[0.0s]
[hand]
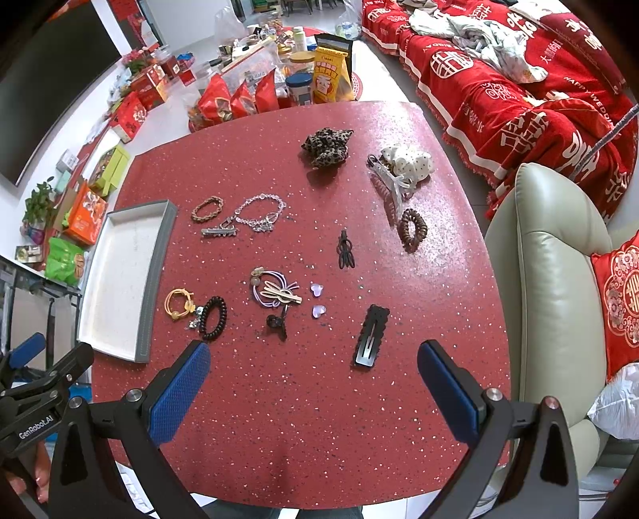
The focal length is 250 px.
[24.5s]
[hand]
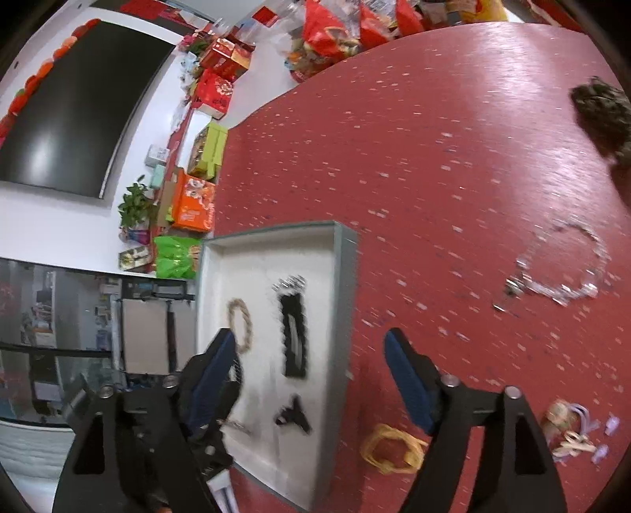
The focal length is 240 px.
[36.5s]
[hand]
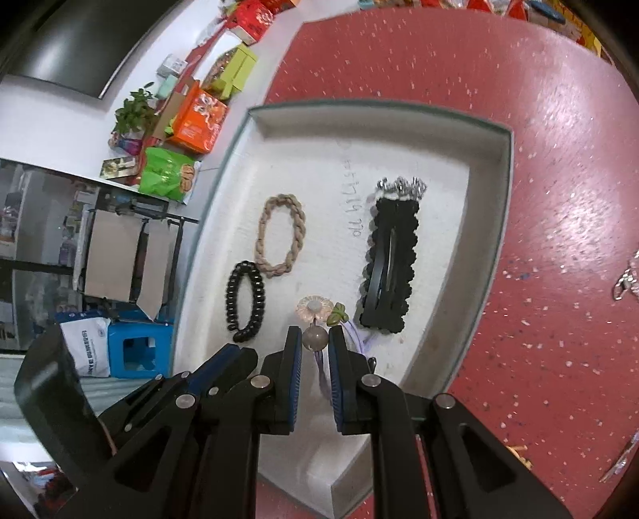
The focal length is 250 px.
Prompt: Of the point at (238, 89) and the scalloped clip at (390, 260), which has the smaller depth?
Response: The scalloped clip at (390, 260)

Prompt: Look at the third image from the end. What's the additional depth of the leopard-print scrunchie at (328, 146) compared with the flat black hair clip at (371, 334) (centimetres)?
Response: About 8.0 cm

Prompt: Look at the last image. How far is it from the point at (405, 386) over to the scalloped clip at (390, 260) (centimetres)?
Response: About 7.7 cm

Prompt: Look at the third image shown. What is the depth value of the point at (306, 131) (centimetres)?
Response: About 17.8 cm

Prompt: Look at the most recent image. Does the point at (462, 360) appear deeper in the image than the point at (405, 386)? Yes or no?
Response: No

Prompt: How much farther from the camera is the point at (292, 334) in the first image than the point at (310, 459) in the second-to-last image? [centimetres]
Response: 11.6 cm

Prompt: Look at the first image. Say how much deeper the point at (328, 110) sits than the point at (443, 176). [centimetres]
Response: About 8.5 cm

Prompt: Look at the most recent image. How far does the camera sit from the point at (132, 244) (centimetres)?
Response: About 92.8 cm

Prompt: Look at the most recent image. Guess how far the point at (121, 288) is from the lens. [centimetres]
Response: About 90.4 cm

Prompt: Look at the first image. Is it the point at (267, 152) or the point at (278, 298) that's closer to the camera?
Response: The point at (278, 298)

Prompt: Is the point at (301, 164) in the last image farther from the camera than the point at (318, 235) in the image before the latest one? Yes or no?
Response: No

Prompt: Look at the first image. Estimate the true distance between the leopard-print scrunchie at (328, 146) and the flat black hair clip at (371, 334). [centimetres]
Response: About 31.0 cm

